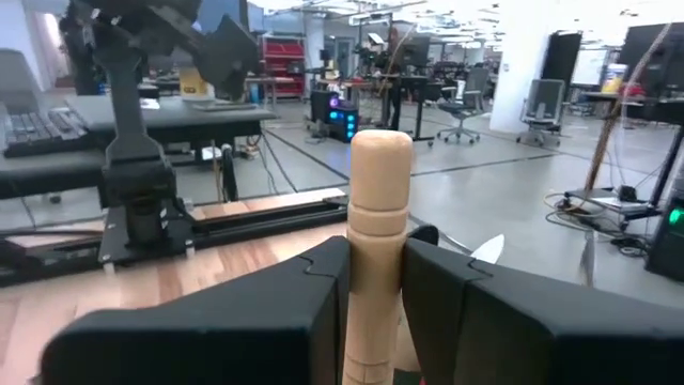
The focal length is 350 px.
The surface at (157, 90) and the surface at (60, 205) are 6 feet apart.
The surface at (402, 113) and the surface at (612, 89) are 11 feet apart.
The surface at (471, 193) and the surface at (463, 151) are 5 feet apart.
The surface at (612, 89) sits 9 feet from the camera.
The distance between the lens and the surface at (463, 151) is 15 feet.
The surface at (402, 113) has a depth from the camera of 18 feet.
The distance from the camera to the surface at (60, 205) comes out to 8 feet.
